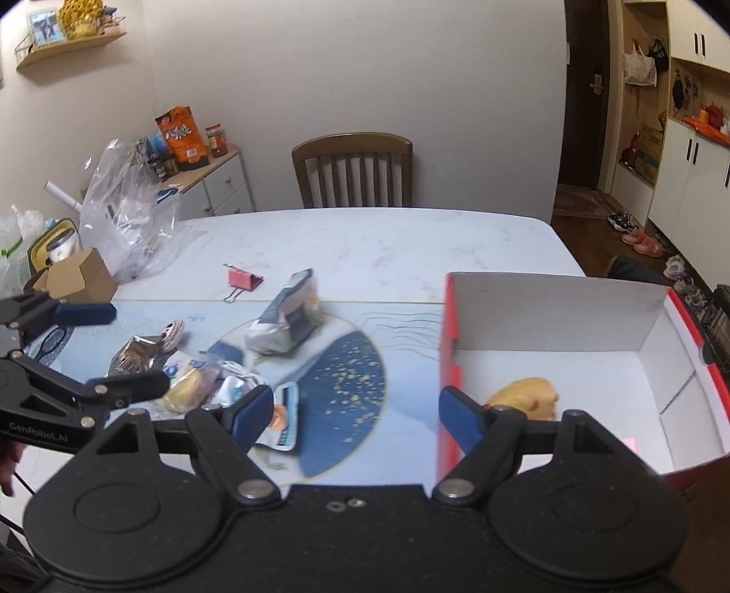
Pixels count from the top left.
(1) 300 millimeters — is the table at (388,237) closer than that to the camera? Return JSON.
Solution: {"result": false}
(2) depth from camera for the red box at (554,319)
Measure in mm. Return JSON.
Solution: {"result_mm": 324}
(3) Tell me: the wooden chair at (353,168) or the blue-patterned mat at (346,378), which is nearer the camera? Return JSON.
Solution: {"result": "blue-patterned mat"}
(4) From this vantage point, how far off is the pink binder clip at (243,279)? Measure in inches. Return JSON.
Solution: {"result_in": 19.7}
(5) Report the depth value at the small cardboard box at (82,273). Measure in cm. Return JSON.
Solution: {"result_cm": 45.2}
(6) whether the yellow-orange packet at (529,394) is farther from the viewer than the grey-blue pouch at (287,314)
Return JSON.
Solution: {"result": false}
